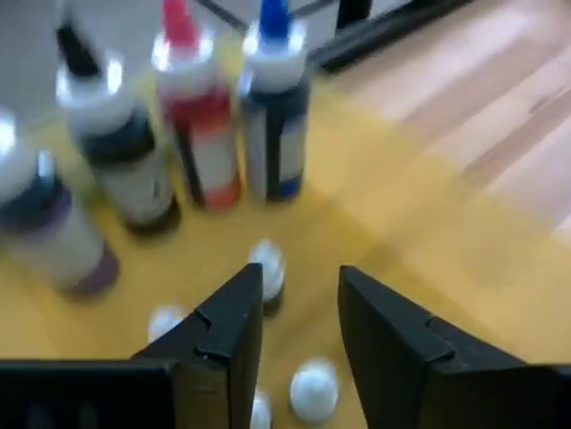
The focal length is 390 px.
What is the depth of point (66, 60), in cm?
14.0
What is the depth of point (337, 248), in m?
0.216
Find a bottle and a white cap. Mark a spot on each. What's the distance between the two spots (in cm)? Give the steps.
Bottle: at (190, 81), depth ≈ 16.0 cm
White cap: at (314, 381), depth ≈ 13.5 cm
Difference across the image ≈ 12.4 cm
Depth difference = 16.0 − 13.5 = 2.5 cm
Straight-line distance = √(difference across the image² + depth difference²) = √(12.4² + 2.5²) = 12.6 cm
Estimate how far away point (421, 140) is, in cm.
26.5
